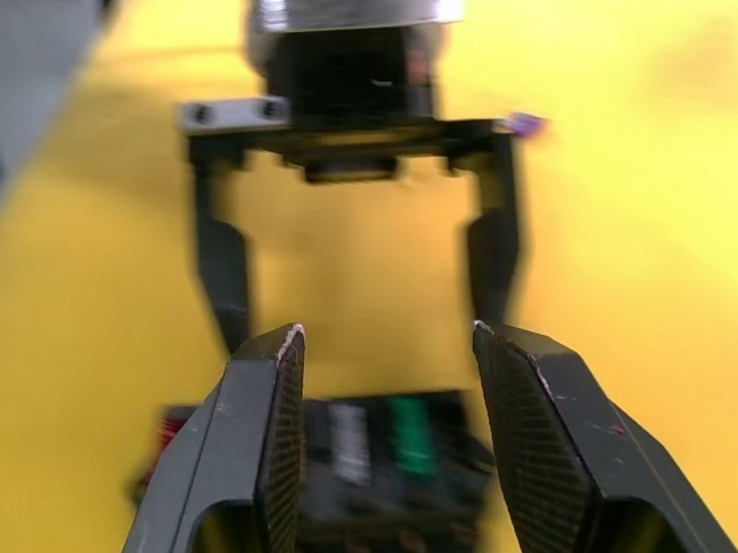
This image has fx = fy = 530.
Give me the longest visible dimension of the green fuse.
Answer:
2 cm
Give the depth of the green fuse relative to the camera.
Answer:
14 cm
